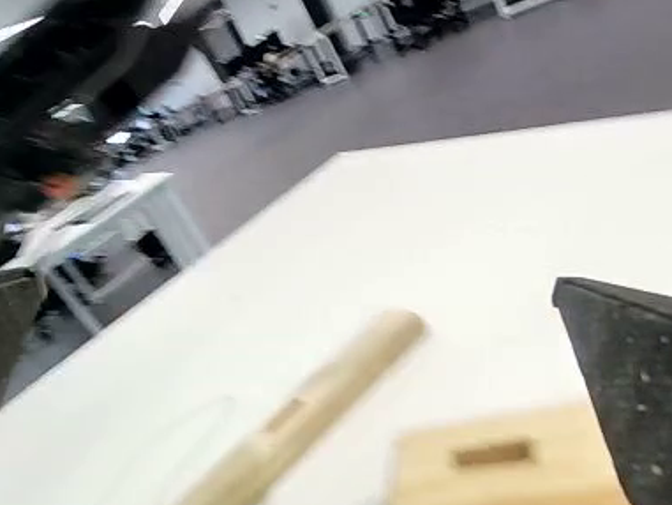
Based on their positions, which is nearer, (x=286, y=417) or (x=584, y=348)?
(x=584, y=348)

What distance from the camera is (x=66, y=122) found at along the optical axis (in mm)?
224

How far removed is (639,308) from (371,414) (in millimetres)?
260

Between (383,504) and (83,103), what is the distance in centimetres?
22.9

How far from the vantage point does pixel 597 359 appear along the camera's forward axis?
0.085 meters

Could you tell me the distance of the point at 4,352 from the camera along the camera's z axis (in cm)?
8.2

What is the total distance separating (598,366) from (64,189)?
23.3cm

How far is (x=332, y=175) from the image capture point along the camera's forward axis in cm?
79.6

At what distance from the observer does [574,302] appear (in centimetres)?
9.2

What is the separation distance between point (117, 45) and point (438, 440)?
0.742 ft

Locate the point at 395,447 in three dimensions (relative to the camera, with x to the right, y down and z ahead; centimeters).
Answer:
(3.1, 10.3, 28.6)

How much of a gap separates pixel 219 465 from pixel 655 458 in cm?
27.9

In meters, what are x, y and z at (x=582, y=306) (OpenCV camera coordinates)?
(0.040, 0.009, 0.089)

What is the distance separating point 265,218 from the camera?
77.7cm

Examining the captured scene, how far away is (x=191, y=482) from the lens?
1.156 ft

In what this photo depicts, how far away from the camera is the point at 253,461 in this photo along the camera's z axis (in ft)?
0.997

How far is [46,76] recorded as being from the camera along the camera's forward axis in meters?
0.213

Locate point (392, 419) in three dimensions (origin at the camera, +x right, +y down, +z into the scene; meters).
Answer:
(0.032, 0.094, 0.306)

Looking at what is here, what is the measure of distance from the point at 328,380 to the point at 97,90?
21.0 cm
